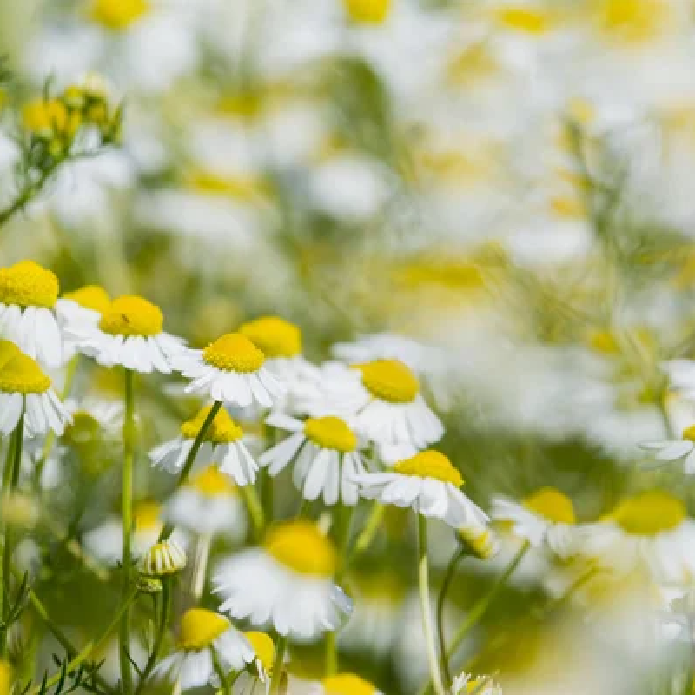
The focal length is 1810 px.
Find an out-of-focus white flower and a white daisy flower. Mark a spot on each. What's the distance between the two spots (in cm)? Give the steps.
Out-of-focus white flower: at (285, 582), depth ≈ 24.2 cm
White daisy flower: at (2, 393), depth ≈ 25.3 cm
Offset in the image plane ≈ 4.6 cm
Depth offset = 25.3 - 24.2 = 1.1 cm
Distance = sqrt(offset in the image plane^2 + depth offset^2) = sqrt(4.6^2 + 1.1^2) = 4.7 cm
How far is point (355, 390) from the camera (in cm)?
29.6
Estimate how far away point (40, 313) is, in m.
0.27
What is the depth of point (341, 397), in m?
0.29
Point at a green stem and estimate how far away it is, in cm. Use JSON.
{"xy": [193, 457], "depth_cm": 25.3}
